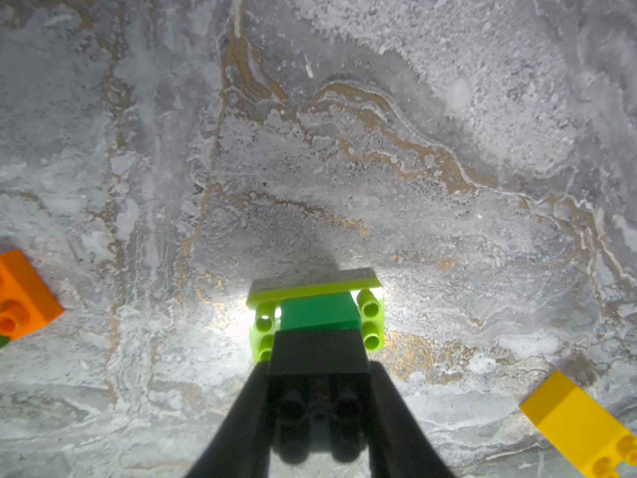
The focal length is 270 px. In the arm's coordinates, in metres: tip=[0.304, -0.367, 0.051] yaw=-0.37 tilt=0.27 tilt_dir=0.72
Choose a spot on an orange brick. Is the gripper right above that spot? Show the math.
Orange brick: at (17, 302)
Going straight down, the gripper lands at: (321, 377)
Gap right in the image ≈ -0.120 m
Gap up in the image ≈ 0.019 m
Image right, in the arm's axes = (cos(yaw), sin(yaw)) = (cos(-0.37), sin(-0.37)) = (0.932, -0.362)
Image up, in the arm's axes = (-sin(yaw), cos(yaw)) = (0.362, 0.932)
Move = gap right × image right + gap up × image up = -0.120 × (0.932, -0.362) + 0.019 × (0.362, 0.932) = (-0.105, 0.061) m
Goal = tip + move = (0.304, -0.367) + (-0.105, 0.061) = (0.199, -0.306) m
Length of the move = √((-0.105)² + 0.061²) = 0.121 m
Lined up (within 0.02 m)? 0.121 ≥ 0.02, so no
